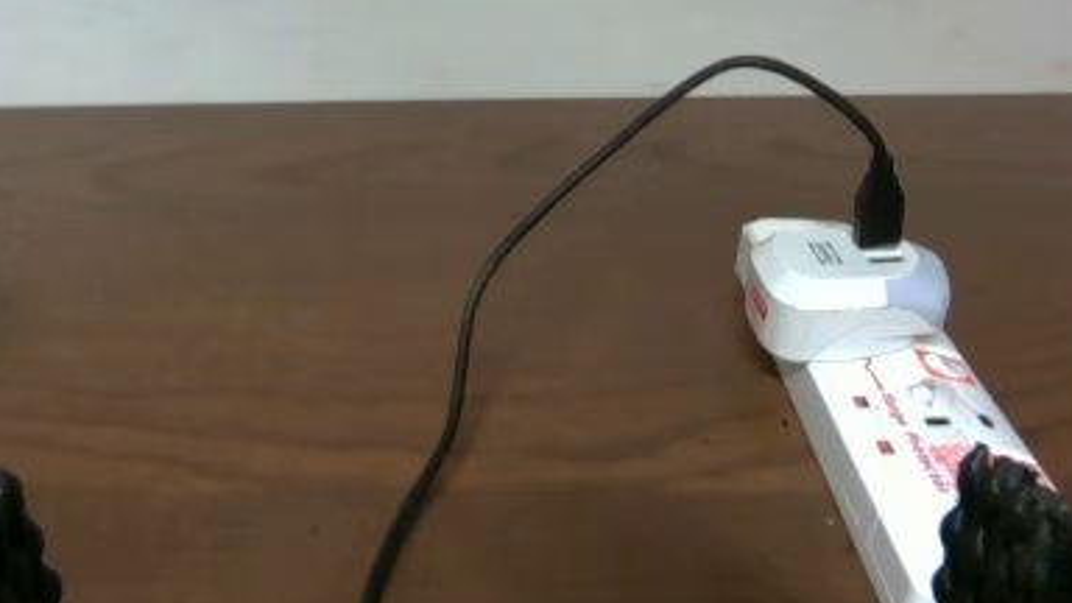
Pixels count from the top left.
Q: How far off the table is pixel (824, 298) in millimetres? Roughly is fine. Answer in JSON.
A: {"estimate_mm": 51}
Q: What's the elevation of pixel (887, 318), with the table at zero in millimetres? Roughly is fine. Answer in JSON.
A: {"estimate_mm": 43}
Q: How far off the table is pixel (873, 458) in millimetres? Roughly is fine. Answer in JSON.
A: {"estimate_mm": 27}
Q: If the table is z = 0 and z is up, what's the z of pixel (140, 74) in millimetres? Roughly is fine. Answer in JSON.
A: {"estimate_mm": 24}
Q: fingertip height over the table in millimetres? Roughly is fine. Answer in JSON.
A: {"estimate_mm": 163}
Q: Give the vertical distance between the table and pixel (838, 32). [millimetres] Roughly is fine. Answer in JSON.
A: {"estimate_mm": 43}
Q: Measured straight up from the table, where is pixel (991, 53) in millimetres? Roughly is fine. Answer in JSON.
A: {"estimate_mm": 27}
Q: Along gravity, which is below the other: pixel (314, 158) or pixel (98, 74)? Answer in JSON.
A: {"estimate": "pixel (314, 158)"}
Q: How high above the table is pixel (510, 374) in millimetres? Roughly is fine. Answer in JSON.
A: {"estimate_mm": 0}
